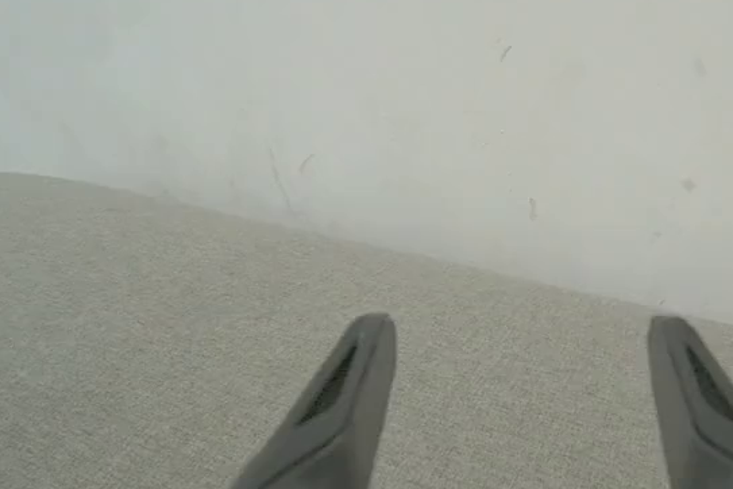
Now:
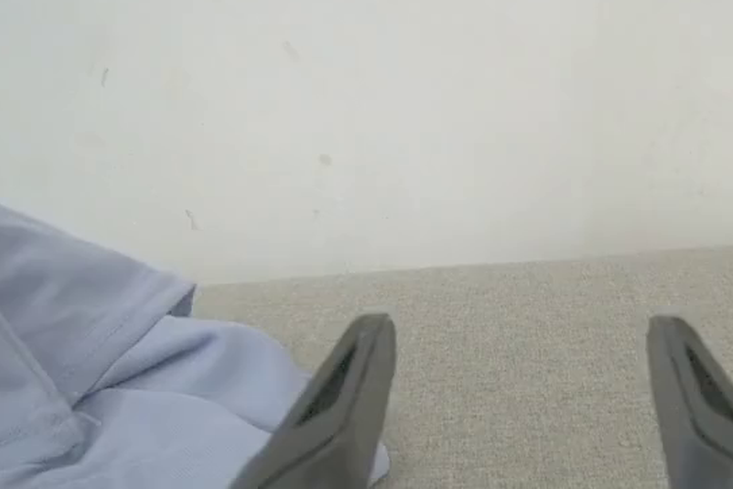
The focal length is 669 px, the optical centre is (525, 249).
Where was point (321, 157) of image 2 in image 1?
[686, 182]
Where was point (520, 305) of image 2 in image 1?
out of view
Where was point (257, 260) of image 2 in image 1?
[579, 263]
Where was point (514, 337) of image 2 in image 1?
out of view
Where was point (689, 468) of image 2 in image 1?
on the gripper
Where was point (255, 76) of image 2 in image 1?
[651, 85]
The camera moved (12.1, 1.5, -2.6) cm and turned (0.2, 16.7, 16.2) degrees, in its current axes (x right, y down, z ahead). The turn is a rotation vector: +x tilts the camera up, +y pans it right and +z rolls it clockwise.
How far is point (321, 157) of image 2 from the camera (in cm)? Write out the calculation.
In image 1: (686, 182)
Lens distortion: small
Corrected for the turn = (686, 182) rotated by (-0.2, -16.7, -16.2) degrees = (466, 172)
Disparity in x = 466 - 321 = 145 px
Pixels from centre = 466 - 525 = -59 px
Depth = (focal length · move right - pixels from centre · move ahead) / disparity = (669 · 12.1 - (-59) · (-2.6)) / 145 = (8094.9 - 153.4) / 145 = 7941.5 / 145 = 54.8 cm
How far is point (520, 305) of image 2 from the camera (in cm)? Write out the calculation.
In image 1: out of view, so can't triangulate
Estimated depth ≈ 41.8 cm
